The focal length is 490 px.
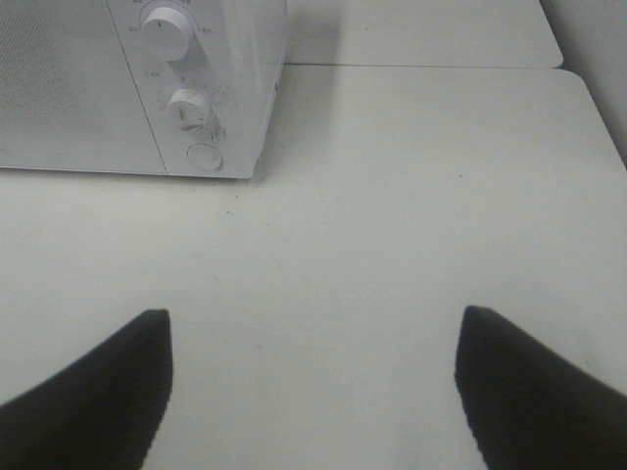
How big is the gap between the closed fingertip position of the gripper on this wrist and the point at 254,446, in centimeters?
27.5

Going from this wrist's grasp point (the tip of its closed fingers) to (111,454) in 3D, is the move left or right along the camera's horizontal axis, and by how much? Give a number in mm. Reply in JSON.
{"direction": "left", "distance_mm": 36}

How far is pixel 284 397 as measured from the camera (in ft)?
1.24

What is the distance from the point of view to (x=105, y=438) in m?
0.08

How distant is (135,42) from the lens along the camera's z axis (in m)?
0.41

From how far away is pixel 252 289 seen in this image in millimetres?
444

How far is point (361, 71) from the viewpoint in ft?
2.19

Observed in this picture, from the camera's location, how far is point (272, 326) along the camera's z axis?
41.9cm

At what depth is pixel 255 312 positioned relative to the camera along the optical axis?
1.405 feet

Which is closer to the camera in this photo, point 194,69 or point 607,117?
point 194,69

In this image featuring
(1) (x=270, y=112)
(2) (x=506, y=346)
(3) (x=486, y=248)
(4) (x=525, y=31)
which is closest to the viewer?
(2) (x=506, y=346)

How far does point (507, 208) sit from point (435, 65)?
26.4 cm

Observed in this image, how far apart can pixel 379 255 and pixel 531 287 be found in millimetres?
135

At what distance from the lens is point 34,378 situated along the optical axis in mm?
399

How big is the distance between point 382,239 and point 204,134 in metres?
0.20

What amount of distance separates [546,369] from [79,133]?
1.643 feet

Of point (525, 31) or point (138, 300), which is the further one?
point (525, 31)

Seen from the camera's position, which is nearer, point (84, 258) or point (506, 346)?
point (506, 346)

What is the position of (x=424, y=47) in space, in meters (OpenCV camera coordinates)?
(0.158, -0.240, 0.700)

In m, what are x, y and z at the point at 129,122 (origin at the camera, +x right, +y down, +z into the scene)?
(-0.177, -0.090, 0.475)

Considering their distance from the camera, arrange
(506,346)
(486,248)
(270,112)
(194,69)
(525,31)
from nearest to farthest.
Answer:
(506,346), (194,69), (486,248), (270,112), (525,31)

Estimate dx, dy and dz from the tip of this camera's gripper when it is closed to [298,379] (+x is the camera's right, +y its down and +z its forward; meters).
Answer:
(-0.012, 0.097, 0.267)

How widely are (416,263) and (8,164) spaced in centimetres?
44.7

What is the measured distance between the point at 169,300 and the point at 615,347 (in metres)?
0.38

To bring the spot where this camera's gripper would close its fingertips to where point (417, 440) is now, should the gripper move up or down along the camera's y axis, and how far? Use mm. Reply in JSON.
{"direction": "down", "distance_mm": 129}

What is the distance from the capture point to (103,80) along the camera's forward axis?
17.34 inches

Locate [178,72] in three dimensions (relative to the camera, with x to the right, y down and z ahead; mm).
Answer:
(-116, -124, 425)
